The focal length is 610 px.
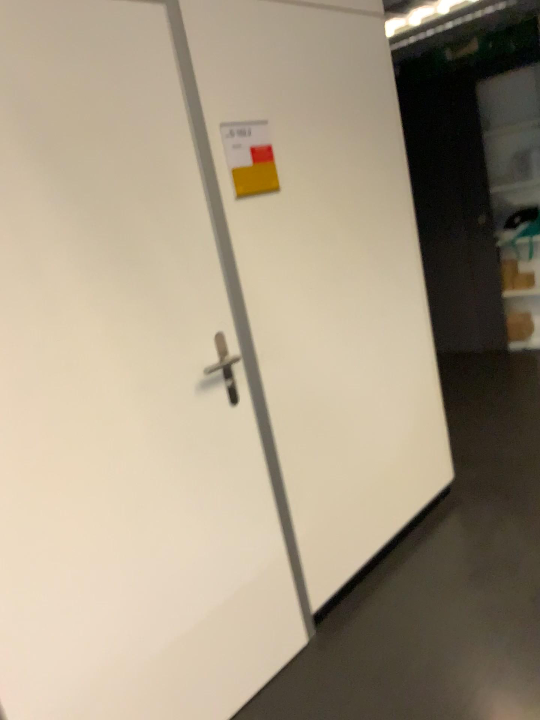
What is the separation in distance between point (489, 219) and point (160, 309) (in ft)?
11.9

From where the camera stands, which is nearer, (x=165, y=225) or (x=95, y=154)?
(x=95, y=154)

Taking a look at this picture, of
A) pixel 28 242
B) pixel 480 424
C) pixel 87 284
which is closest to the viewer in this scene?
pixel 28 242

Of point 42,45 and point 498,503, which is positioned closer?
point 42,45

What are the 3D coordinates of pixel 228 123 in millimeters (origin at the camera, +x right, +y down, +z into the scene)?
(-130, -704, 1825)

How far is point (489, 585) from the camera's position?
219 centimetres

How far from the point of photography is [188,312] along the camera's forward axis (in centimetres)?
173

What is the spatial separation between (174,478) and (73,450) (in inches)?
12.8

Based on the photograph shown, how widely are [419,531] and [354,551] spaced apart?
17.0 inches

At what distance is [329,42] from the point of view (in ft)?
7.17

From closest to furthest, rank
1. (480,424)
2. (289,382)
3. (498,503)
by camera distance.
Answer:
(289,382) < (498,503) < (480,424)

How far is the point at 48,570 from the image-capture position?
56.1 inches

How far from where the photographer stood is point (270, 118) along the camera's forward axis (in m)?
1.96

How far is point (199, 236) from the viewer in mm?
1752

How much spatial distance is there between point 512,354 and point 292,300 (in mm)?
3190

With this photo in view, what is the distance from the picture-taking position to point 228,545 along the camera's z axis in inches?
72.5

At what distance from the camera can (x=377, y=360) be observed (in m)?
2.42

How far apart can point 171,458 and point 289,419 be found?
50cm

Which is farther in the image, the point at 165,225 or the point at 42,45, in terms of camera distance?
the point at 165,225

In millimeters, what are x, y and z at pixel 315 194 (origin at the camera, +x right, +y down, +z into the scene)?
(154, -575, 2133)

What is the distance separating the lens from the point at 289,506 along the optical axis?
2.04m

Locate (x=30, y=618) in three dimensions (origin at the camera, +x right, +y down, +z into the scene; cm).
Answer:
(-55, 60, 140)

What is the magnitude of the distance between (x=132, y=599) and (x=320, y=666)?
74 centimetres
